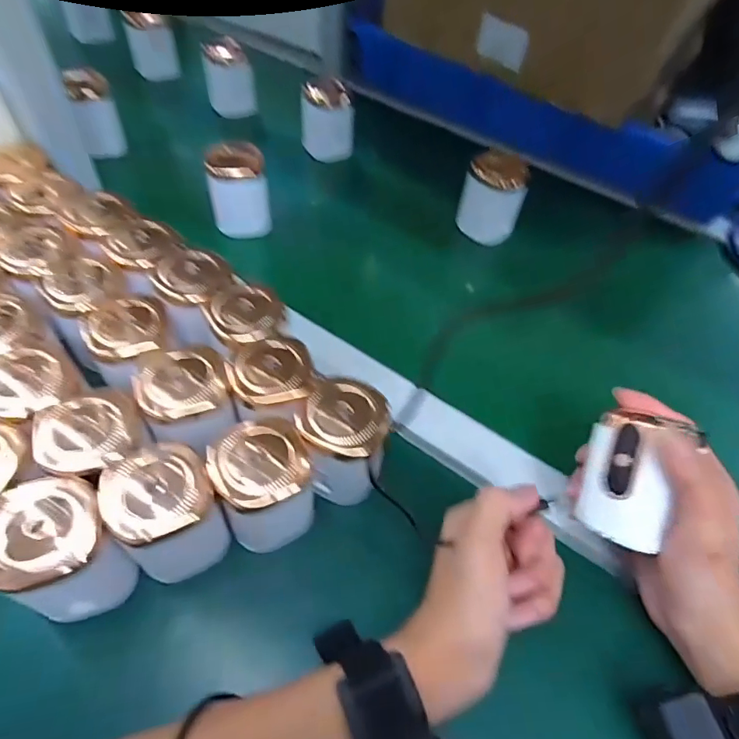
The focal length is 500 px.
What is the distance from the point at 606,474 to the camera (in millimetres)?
292

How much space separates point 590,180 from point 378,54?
0.342 meters

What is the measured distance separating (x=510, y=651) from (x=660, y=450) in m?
0.157

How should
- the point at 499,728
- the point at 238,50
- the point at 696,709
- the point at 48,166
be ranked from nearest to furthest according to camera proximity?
the point at 696,709 → the point at 499,728 → the point at 48,166 → the point at 238,50

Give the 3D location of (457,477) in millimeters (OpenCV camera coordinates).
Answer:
(65, 80, 370)

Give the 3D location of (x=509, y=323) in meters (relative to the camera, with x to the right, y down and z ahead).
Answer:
(0.197, -0.065, 0.699)

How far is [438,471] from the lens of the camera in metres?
0.372

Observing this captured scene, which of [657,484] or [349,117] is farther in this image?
[349,117]

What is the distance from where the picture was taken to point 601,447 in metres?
0.296

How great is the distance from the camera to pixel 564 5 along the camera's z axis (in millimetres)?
578

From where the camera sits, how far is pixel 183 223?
0.575 metres

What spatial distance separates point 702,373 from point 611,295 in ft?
0.459

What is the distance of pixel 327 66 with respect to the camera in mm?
760

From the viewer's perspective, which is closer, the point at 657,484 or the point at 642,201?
the point at 657,484

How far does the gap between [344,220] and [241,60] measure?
0.251m

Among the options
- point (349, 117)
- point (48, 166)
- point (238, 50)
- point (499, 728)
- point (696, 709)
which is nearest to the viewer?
point (696, 709)

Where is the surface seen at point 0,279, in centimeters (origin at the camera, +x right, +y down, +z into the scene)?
(-27.1, -6.6, 36.4)

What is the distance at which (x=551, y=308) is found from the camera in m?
0.676

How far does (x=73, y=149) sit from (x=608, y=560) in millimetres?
572

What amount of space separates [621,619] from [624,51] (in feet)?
1.917

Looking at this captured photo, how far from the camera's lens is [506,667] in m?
0.309

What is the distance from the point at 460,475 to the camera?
0.370 m
